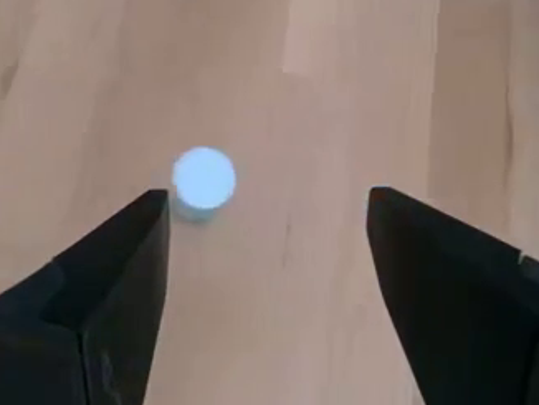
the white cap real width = 3 centimeters
